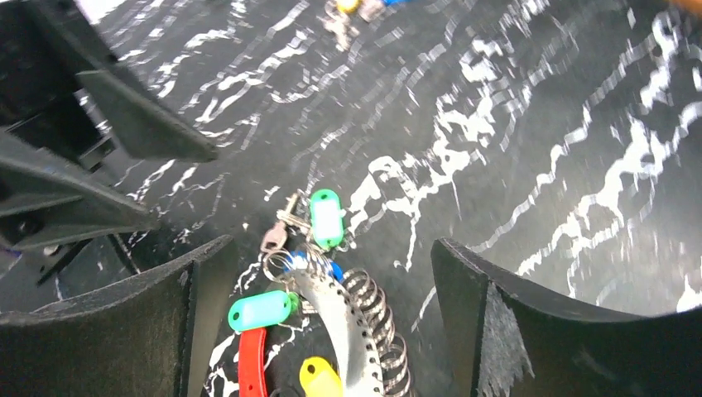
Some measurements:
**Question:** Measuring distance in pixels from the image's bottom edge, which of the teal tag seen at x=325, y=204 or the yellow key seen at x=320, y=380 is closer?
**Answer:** The yellow key.

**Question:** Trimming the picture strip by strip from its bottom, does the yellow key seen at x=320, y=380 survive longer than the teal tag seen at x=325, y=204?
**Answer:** No.

